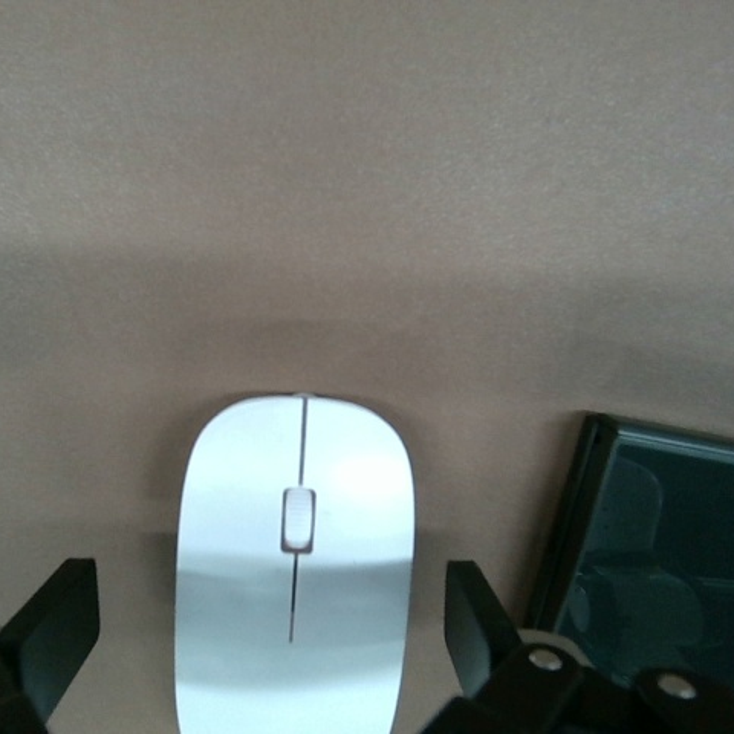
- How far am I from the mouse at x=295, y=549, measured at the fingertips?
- 3.7 cm.
